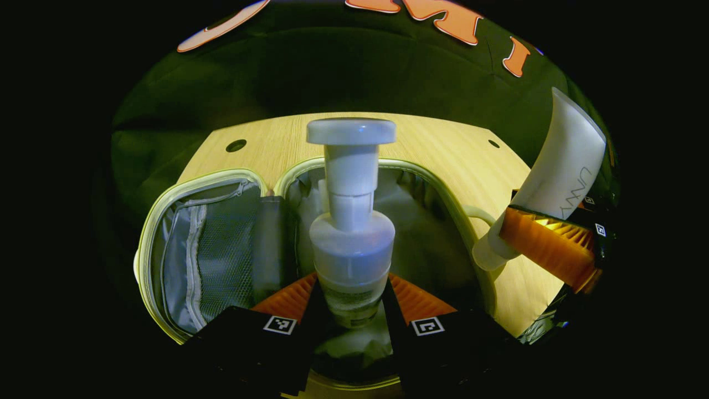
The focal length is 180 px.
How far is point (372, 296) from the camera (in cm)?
10.3
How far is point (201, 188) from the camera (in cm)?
20.2
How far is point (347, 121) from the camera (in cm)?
6.1
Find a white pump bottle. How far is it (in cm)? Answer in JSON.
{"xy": [350, 230], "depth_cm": 8.9}
